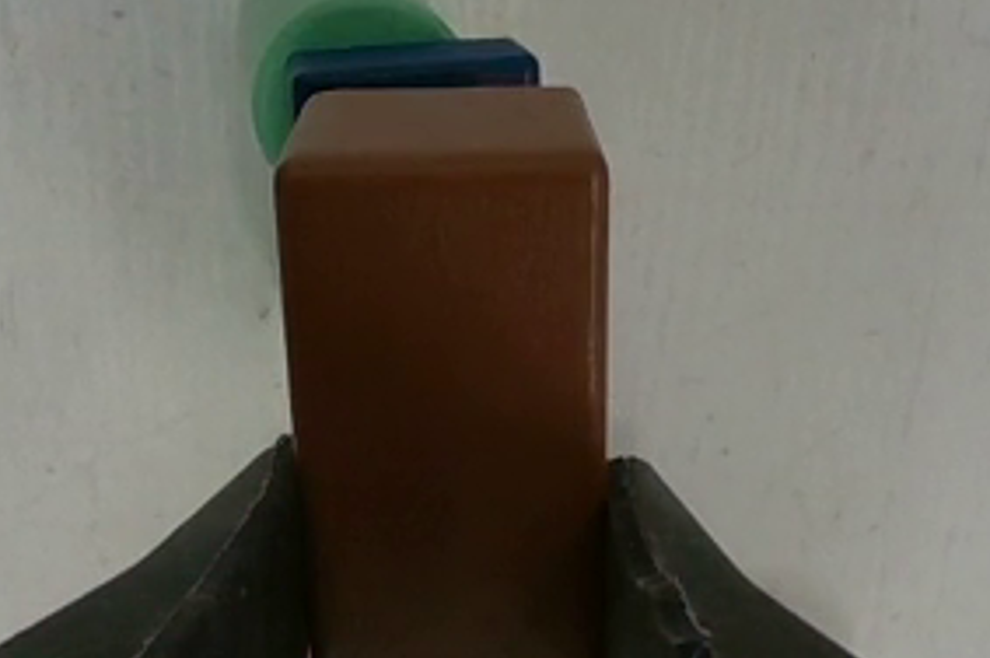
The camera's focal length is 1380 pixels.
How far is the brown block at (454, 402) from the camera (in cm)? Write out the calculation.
Actual size: about 2.9 cm
Edge pixels: (293, 407), (607, 399)
Size in pixels = sqrt((607 - 293)^2 + (407 - 399)^2) = 314 px
Depth = focal length * actual size / size in pixels = 1380 * 2.9 / 314 = 12.7 cm
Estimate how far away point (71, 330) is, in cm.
24.1
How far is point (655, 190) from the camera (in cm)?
25.3
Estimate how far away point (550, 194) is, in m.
0.120
